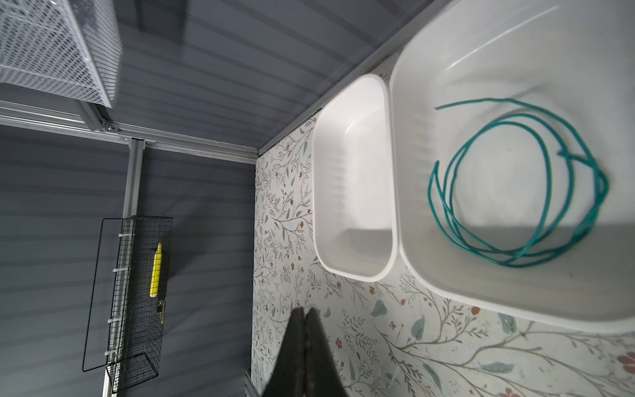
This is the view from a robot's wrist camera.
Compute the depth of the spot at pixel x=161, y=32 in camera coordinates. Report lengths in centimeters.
The spot at pixel x=161, y=32 sits about 35.3 cm away.
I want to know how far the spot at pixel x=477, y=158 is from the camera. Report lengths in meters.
About 0.231 m from the camera.
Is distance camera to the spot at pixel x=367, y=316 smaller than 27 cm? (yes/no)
No
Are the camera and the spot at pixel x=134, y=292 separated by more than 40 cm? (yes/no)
Yes
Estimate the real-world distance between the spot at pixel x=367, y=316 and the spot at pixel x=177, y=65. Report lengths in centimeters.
53.7 cm
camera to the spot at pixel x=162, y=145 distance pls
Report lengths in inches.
Depth: 28.3 in.
